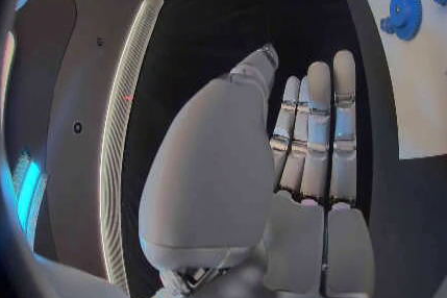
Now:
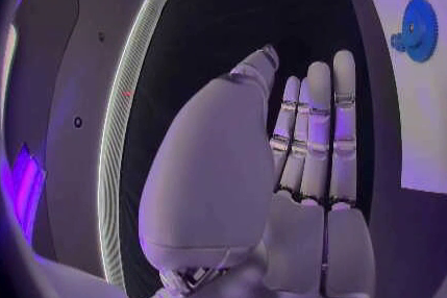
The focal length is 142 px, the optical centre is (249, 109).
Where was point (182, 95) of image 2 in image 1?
[182, 95]
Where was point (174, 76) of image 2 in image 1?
[173, 77]
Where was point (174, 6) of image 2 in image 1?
[171, 9]
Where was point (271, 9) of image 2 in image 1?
[267, 8]
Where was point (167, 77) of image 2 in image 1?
[166, 78]
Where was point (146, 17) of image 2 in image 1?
[143, 20]
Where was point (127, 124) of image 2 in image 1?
[127, 127]
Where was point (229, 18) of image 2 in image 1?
[226, 17]
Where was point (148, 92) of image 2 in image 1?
[147, 94]
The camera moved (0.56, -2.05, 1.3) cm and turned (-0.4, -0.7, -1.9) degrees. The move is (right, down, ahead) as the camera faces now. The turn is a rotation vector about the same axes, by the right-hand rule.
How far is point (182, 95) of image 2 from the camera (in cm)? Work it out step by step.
Same point in image 1: (182, 95)
Lens distortion: too large to triangulate
Depth by eye: about 82.2 cm
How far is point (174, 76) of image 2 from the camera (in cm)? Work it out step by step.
Same point in image 1: (173, 77)
Lens distortion: too large to triangulate
Depth by eye: about 89.9 cm
